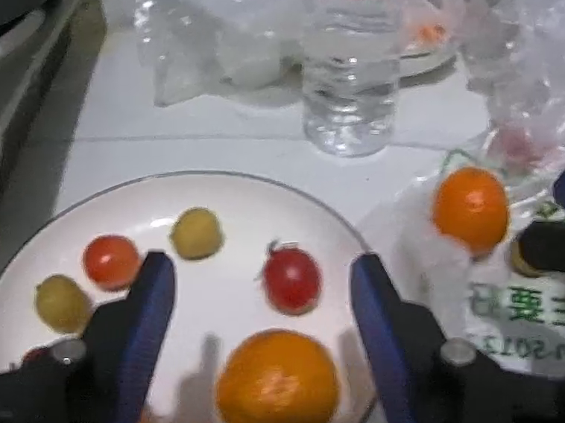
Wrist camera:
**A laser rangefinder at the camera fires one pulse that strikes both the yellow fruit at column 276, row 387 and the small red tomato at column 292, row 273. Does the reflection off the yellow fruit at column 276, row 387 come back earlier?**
Yes.

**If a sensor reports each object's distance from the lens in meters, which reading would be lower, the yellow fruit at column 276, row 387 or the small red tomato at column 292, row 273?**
The yellow fruit.

